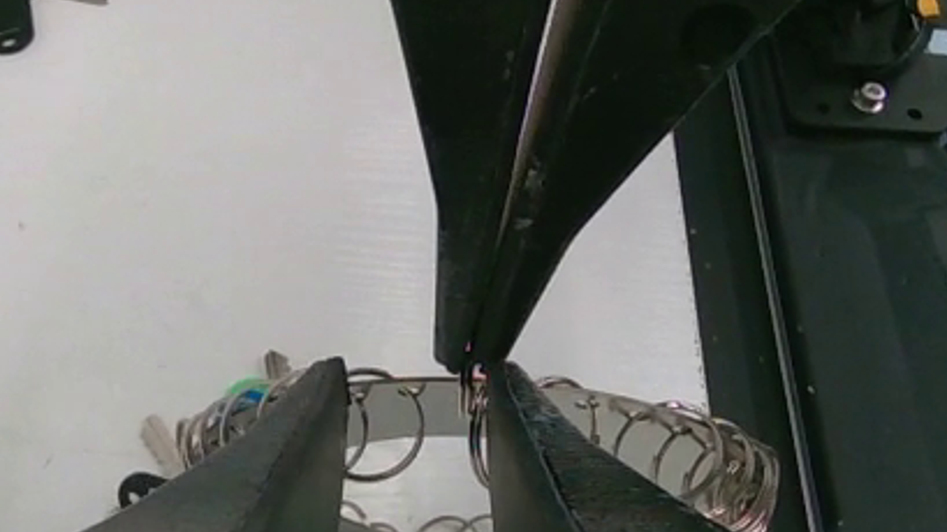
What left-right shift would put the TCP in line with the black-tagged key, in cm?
From here, 18.1 cm to the left.
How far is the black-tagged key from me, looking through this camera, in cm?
Its depth is about 39.7 cm.
